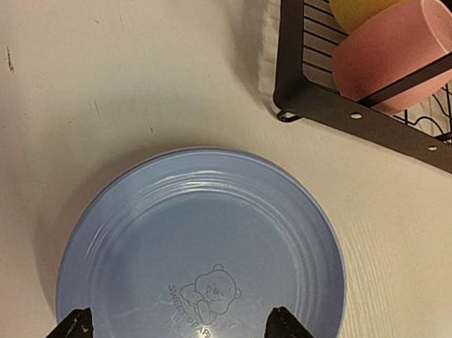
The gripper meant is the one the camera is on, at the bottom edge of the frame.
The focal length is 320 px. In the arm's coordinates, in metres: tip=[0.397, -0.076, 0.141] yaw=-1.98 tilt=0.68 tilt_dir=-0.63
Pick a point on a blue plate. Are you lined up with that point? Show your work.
Blue plate: at (202, 240)
Where the gripper would land if it went straight down: (151, 280)
Gap right in the image ≈ 0.034 m
Gap up in the image ≈ 0.027 m
Image right, in the arm's axes = (cos(yaw), sin(yaw)) = (cos(-1.98), sin(-1.98)) = (-0.398, -0.917)
Image up, in the arm's axes = (-sin(yaw), cos(yaw)) = (0.917, -0.398)
Move = gap right × image right + gap up × image up = 0.034 × (-0.398, -0.917) + 0.027 × (0.917, -0.398) = (0.011, -0.042) m
New position = tip + move = (0.397, -0.076) + (0.011, -0.042) = (0.408, -0.118) m
Distance to move = √(0.011² + (-0.042)²) = 0.043 m
Lined up (within 0.02 m)? 0.043 ≥ 0.02, so no
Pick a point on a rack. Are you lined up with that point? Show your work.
Rack: at (432, 121)
Where the gripper would land if it went straight down: (151, 280)
Gap right in the image ≈ 0.302 m
Gap up in the image ≈ 0.139 m
Image right, in the arm's axes = (cos(yaw), sin(yaw)) = (cos(-1.98), sin(-1.98)) = (-0.398, -0.917)
Image up, in the arm's axes = (-sin(yaw), cos(yaw)) = (0.917, -0.398)
Move = gap right × image right + gap up × image up = 0.302 × (-0.398, -0.917) + 0.139 × (0.917, -0.398) = (0.007, -0.332) m
New position = tip + move = (0.397, -0.076) + (0.007, -0.332) = (0.404, -0.408) m
Distance to move = √(0.007² + (-0.332)²) = 0.332 m
Lined up (within 0.02 m)? 0.332 ≥ 0.02, so no
